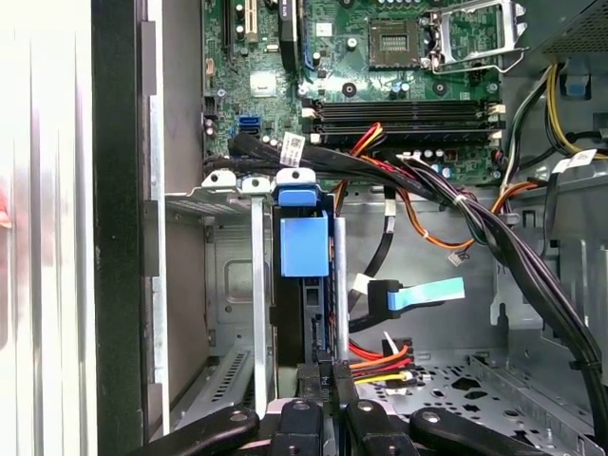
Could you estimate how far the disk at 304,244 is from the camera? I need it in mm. About 167 millimeters
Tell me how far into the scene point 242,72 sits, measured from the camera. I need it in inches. About 12.2 inches
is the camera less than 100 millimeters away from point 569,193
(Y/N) N
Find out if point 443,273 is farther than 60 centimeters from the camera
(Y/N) N
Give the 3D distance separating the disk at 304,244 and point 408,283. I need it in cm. About 18.4 centimeters
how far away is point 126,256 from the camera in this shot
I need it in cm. About 15.1 centimeters
